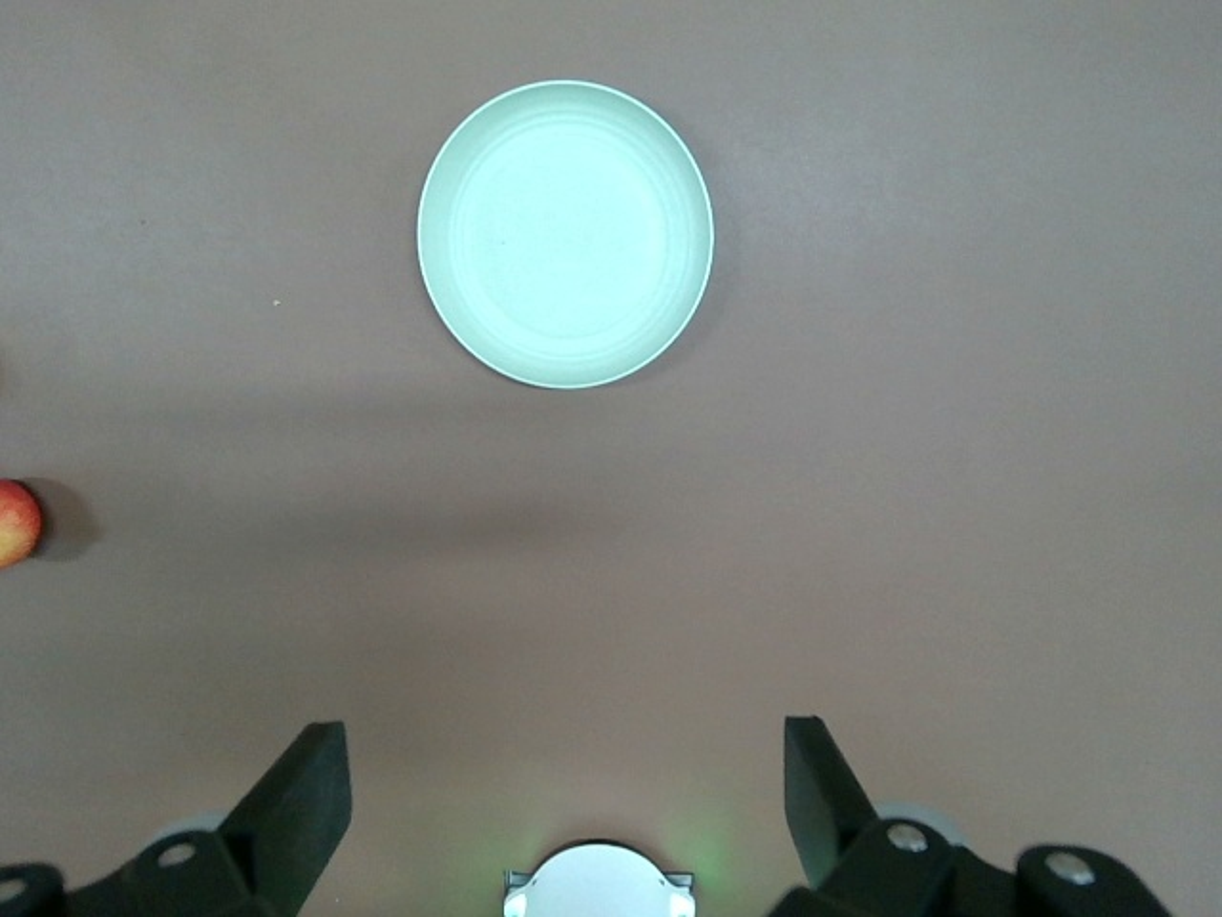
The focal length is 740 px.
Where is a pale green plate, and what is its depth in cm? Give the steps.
Position in the image: (566, 228)
Edges: (566, 81), (566, 386)
Apparent size = 386 - 81 = 305 px
Actual size ≈ 22.4 cm
Distance from the camera = focal length · actual size / apparent size = 740 · 22.4 / 305 = 54.3 cm
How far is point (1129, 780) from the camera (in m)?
0.685
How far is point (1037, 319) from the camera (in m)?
0.586
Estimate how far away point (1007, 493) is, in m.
0.621
